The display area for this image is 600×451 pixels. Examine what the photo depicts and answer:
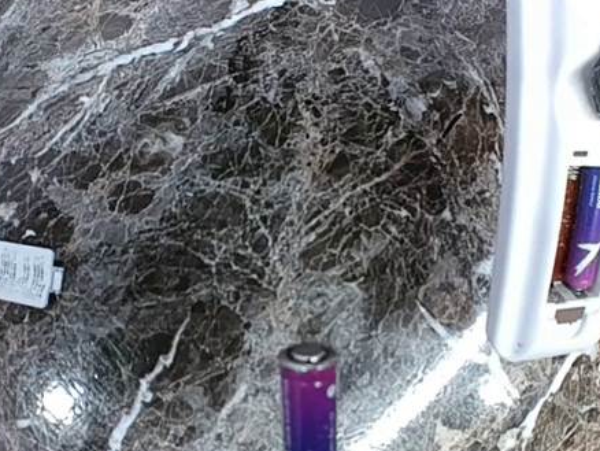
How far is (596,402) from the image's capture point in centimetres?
20.2

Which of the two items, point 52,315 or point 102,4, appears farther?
point 102,4

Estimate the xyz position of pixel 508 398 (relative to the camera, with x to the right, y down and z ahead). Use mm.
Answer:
(99, 80, 196)

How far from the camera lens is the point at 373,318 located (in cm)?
19.3

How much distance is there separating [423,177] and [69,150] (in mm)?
156

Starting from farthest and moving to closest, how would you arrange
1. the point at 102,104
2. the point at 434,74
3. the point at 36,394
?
the point at 434,74 → the point at 102,104 → the point at 36,394

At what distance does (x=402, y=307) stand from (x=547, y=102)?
0.360ft

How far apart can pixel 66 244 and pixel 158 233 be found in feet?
0.132

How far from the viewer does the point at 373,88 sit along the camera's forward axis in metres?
0.208

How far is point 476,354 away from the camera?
0.646 feet

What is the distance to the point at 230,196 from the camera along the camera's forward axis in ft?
0.630

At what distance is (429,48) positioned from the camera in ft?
0.709

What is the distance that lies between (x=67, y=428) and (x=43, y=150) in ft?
0.393

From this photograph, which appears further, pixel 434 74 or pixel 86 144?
pixel 434 74

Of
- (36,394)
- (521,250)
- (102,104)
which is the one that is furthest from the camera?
(102,104)

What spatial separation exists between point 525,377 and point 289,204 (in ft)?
0.451

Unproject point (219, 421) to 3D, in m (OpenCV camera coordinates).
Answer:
(-0.033, 0.079, 0.178)

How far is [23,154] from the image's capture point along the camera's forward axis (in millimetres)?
182

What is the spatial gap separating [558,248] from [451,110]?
0.327ft

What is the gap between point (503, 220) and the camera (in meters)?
0.135

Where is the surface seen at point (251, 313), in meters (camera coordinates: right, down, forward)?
(-0.020, 0.035, 0.186)

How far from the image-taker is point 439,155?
0.208 metres

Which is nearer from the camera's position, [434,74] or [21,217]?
[21,217]
